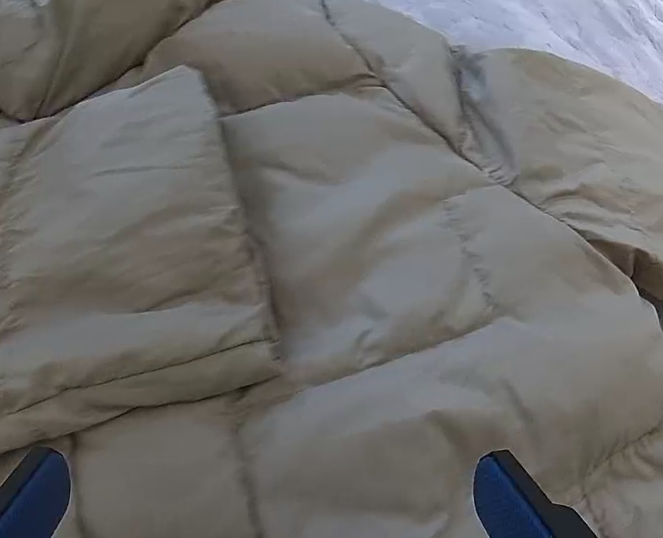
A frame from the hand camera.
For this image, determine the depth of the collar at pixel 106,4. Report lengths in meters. 0.200
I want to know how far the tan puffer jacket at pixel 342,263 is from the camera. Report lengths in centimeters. 17.2
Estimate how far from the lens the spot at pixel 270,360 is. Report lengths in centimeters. 15.4
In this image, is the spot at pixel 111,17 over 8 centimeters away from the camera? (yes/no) yes
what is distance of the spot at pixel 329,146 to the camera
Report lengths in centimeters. 19.3
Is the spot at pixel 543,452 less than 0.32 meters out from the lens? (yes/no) yes
